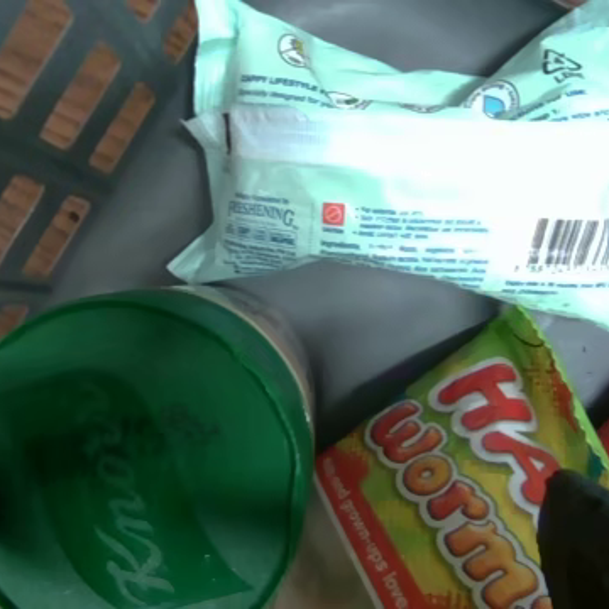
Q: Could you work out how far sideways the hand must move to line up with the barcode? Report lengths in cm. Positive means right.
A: 7.3
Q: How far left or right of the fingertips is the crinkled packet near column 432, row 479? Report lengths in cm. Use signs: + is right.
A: 4.3
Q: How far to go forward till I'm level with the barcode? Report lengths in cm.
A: 4.3
